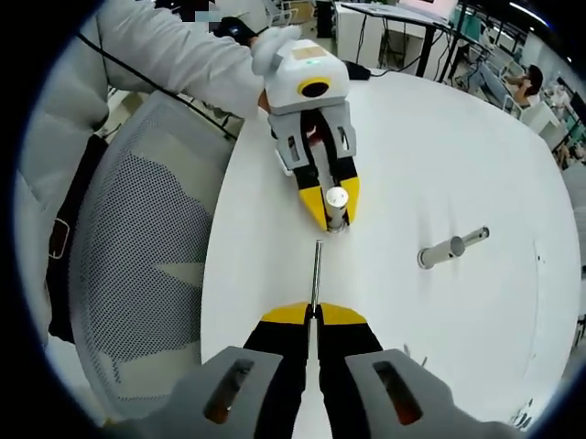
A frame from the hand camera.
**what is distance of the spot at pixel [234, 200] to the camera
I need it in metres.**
0.244 metres

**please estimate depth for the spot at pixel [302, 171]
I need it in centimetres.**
18.4 centimetres

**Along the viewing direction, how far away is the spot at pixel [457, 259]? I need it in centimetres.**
18.6 centimetres

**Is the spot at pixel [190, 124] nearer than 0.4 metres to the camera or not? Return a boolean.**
True

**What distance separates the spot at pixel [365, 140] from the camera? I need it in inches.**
10.3 inches

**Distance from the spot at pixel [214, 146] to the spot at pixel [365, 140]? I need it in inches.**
9.2 inches

